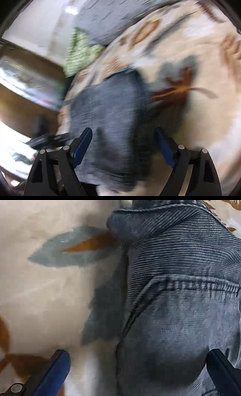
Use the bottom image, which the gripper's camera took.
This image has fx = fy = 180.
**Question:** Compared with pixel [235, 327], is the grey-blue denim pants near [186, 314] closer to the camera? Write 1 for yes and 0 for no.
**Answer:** 1

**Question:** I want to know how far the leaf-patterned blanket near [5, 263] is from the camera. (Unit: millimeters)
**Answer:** About 98 mm

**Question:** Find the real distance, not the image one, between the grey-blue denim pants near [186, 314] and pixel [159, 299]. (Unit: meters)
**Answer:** About 0.018 m

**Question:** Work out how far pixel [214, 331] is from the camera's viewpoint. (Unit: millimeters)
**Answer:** About 101 mm

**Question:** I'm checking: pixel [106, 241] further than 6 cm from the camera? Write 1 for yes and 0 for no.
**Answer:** 1

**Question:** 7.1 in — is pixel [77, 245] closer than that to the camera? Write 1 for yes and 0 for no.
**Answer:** 1

